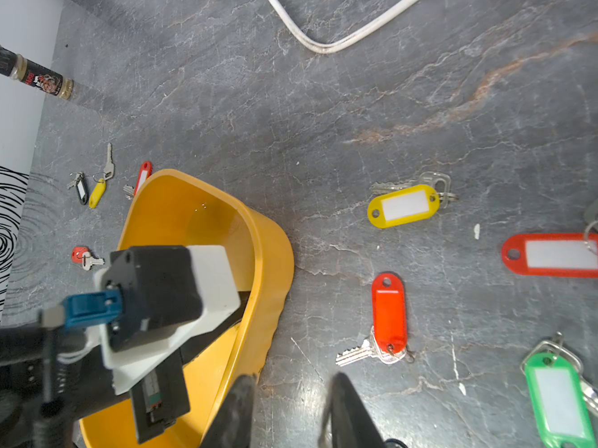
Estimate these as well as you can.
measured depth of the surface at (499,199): 18.8 cm
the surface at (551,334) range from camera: 17.1 cm
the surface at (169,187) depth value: 26.8 cm
